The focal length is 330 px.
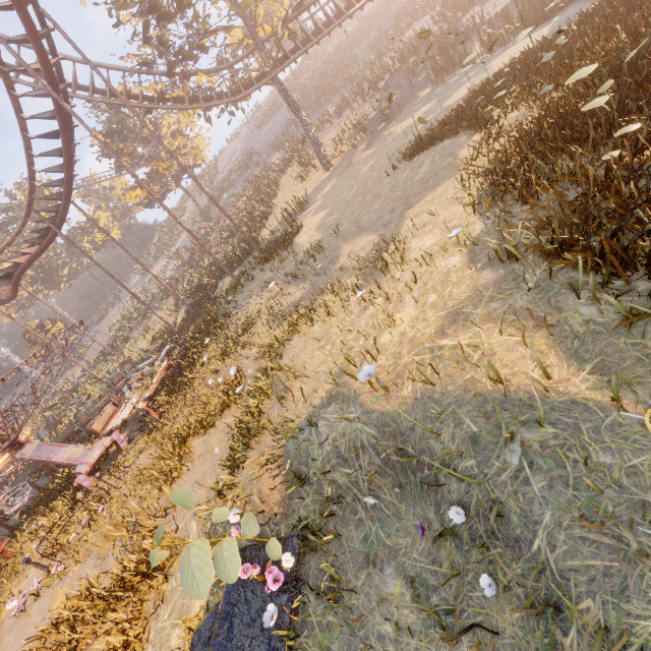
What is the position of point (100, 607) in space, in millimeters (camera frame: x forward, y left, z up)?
(5531, 3829, -4797)

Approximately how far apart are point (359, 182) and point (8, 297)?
81.9ft

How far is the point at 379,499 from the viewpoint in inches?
149

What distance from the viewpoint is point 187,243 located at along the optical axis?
47.5m

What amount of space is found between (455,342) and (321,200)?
16745 mm

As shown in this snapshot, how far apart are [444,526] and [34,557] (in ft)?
40.2

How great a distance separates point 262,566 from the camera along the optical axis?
12.7 feet

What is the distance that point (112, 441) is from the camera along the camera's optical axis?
10766mm

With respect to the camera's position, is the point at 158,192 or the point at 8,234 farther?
the point at 8,234

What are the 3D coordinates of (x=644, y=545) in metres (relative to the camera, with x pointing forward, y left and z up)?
(1.66, -1.63, -1.12)

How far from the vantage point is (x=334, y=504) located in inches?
154

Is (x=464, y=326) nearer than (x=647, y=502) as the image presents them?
No

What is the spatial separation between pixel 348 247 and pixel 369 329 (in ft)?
18.7

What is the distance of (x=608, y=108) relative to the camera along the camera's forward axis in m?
4.41

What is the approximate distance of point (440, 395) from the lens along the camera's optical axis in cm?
320

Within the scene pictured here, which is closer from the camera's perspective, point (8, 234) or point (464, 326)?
point (464, 326)

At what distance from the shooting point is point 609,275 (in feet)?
9.31

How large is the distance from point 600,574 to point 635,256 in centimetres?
256

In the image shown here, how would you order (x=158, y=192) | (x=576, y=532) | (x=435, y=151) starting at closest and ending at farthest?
(x=576, y=532) → (x=435, y=151) → (x=158, y=192)

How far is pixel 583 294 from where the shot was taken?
2.98 meters

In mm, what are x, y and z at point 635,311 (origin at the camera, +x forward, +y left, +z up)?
(2568, -2444, 108)

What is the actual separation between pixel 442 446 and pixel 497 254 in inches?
96.3

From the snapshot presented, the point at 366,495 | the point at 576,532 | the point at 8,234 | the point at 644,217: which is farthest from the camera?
the point at 8,234
